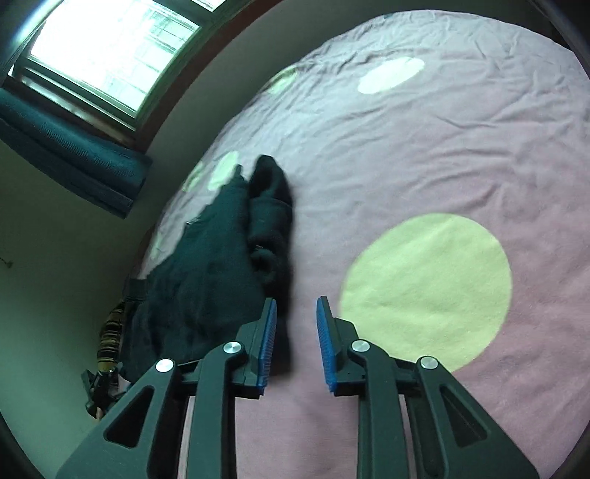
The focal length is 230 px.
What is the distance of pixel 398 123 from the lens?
180 millimetres

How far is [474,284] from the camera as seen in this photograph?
89 mm

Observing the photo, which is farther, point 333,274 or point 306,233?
point 306,233

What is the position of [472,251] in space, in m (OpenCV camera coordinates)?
(0.096, 0.005, 0.096)

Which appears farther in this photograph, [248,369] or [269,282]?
[269,282]

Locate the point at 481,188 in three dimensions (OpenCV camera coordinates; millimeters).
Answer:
(113, -33, 101)

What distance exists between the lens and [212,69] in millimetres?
545

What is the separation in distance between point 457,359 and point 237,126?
600mm

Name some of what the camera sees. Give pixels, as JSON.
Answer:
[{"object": "garment", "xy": [206, 272]}]

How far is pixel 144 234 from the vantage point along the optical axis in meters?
0.971

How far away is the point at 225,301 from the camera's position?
16.9 centimetres

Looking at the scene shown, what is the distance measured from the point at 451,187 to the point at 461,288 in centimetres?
6.5

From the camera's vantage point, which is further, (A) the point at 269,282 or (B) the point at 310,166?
(B) the point at 310,166

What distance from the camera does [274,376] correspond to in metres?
0.152

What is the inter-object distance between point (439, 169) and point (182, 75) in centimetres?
79.9

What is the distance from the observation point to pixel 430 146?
5.61 inches

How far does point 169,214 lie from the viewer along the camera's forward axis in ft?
2.111

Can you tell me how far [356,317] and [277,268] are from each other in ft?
0.249
